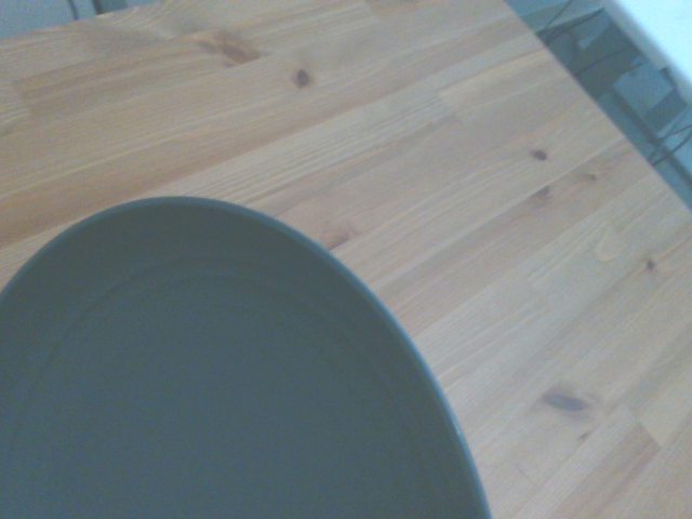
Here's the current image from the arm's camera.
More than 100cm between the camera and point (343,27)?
No
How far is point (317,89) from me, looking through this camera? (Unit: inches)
That's 22.4in.
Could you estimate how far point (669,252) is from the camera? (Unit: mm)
Around 634mm.
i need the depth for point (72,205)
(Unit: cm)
Maybe 43.9cm.
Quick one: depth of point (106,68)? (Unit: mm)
503mm from the camera.
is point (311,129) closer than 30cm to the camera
No
